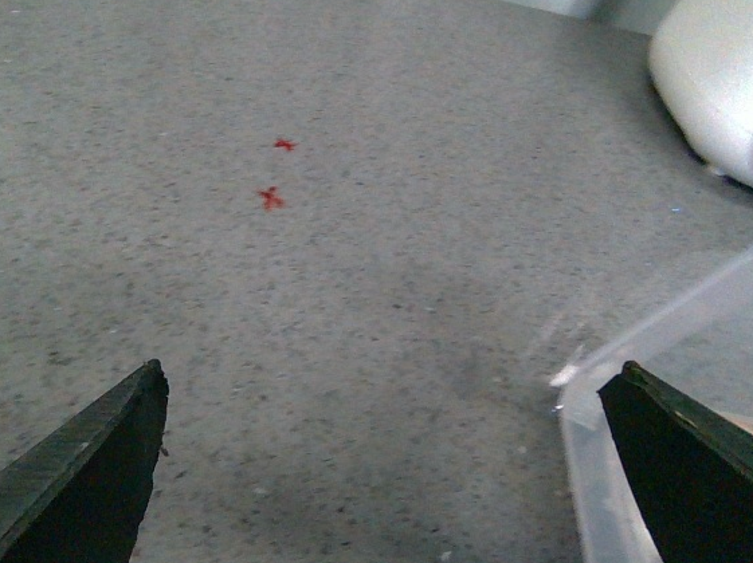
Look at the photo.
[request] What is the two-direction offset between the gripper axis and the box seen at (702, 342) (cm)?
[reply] Right 17.8 cm and down 9.8 cm
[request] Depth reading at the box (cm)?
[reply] 27.0 cm
